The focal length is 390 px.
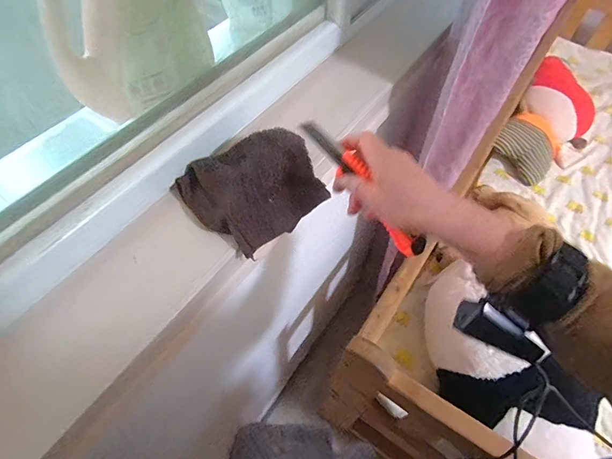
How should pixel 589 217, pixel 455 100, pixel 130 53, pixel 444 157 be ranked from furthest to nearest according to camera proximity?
pixel 589 217
pixel 444 157
pixel 455 100
pixel 130 53

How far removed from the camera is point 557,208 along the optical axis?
1156mm

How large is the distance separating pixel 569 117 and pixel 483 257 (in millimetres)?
1238

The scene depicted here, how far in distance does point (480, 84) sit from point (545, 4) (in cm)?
13.0

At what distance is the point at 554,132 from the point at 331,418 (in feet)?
3.816

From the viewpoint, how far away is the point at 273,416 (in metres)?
1.102

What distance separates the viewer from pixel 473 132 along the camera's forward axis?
2.059 feet

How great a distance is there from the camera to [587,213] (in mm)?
1147

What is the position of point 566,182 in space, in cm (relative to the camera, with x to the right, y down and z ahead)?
(81.8, -14.8, 121.9)

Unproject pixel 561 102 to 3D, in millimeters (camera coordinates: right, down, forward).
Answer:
(827, -411, 1255)

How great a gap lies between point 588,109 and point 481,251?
1387 mm

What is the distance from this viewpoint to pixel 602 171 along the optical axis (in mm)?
1242

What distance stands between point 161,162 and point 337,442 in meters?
0.951

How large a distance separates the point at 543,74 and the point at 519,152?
0.282 metres

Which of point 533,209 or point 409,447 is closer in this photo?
point 409,447

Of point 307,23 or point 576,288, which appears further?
point 307,23

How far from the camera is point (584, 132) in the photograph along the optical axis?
1.316m

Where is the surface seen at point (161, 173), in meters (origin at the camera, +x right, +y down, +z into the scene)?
(-0.210, -0.082, 0.565)

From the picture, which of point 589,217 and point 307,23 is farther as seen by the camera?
point 589,217

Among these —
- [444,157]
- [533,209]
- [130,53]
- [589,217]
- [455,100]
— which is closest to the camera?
[130,53]

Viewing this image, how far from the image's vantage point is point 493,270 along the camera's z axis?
31.7cm

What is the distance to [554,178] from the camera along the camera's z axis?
1.257 m

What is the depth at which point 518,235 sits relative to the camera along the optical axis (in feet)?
0.997
